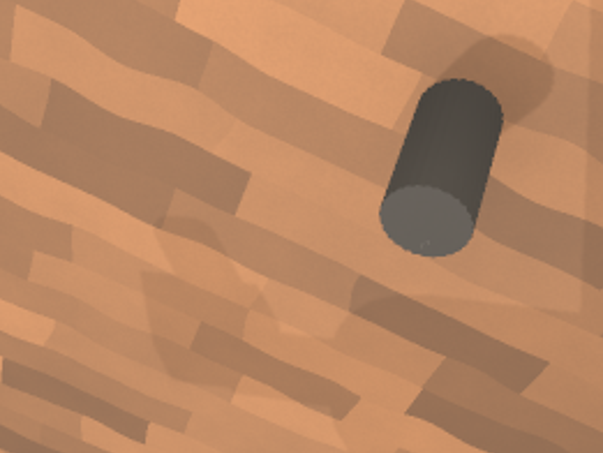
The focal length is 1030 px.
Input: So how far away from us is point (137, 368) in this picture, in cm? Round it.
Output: about 29 centimeters
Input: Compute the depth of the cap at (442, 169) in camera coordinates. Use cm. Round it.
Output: about 18 centimeters
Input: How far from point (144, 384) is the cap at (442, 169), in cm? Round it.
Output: about 15 centimeters
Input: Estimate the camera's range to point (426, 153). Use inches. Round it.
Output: about 7 inches
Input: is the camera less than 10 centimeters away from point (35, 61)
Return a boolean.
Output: false
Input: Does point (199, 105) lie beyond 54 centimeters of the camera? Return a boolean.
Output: false
